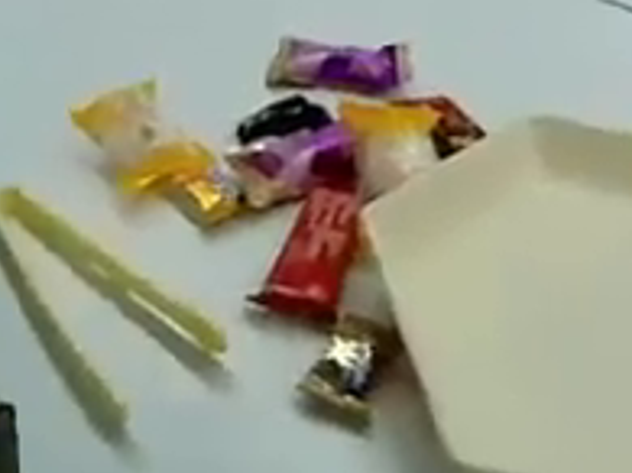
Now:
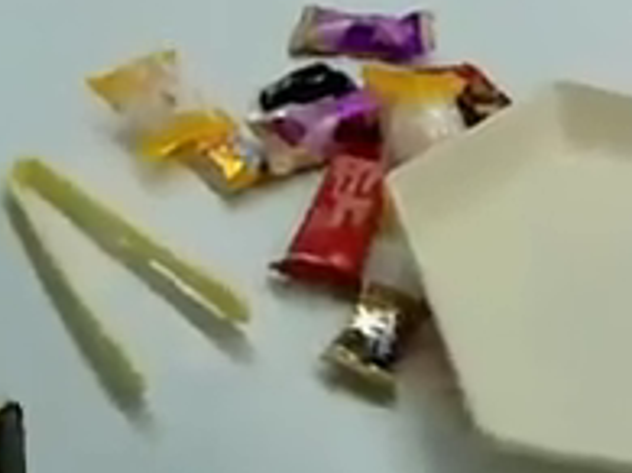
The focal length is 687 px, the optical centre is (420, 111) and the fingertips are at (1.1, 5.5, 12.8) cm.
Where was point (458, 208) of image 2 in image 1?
[432, 241]
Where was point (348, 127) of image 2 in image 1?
[324, 160]
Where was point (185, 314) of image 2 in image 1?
[165, 345]
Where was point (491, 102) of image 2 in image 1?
[465, 134]
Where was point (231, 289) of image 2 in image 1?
[209, 320]
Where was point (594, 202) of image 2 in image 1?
[569, 233]
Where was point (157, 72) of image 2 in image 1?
[134, 105]
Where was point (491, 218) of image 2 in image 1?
[465, 250]
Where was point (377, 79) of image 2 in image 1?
[353, 112]
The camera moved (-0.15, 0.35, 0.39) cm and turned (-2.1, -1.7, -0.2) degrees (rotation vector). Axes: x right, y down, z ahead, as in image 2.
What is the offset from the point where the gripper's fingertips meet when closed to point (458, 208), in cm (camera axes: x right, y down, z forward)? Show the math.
Same point in image 1: (432, 241)
Lens distortion: small
Without the rotation = (432, 241) rotated by (2.1, 1.7, 0.2) degrees = (452, 215)
Shift in y = 215 - 208 = 7 px, too small to triangulate
Depth: about 27.7 cm
Right of the camera = (x - centre x) * depth / focal length = (458 - 420) * 27.7 / 687 = 1.5 cm
Down from the camera = (y - centre y) * depth / focal length = (208 - 111) * 27.7 / 687 = 3.9 cm
From the fingertips = (right, down, depth) - fingertips = (1.5, 3.9, 27.7) - (1.1, 5.5, 12.8) = (0.4, -1.6, 14.9) cm
Would the fingertips close on that exact spot? no
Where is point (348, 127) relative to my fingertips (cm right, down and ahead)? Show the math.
Same point in image 1: (324, 160)
Lens distortion: small
Without the rotation = (324, 160) rotated by (2.1, 1.7, 0.2) degrees = (345, 134)
Shift in y = 134 - 127 = 7 px, too small to triangulate
Depth: about 31.9 cm
Right of the camera = (x - centre x) * depth / focal length = (348 - 420) * 31.9 / 687 = -3.3 cm
Down from the camera = (y - centre y) * depth / focal length = (127 - 111) * 31.9 / 687 = 0.7 cm
From the fingertips = (right, down, depth) - fingertips = (-3.3, 0.7, 31.9) - (1.1, 5.5, 12.8) = (-4.4, -4.8, 19.1) cm
Would the fingertips close on that exact spot? no
